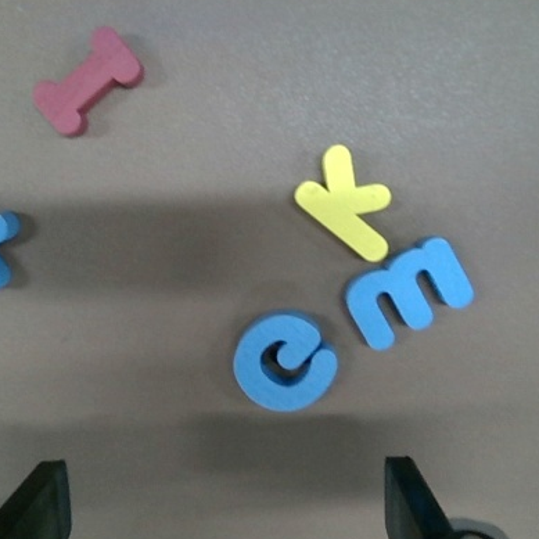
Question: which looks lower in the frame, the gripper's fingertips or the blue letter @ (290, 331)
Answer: The gripper's fingertips

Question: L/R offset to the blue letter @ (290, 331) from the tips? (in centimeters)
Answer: Right: 1.9 centimetres

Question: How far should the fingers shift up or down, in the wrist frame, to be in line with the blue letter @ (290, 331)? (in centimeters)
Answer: Up: 4.0 centimetres

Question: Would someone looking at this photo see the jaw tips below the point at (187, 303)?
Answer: Yes

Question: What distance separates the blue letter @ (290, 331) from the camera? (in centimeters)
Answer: 16.9 centimetres

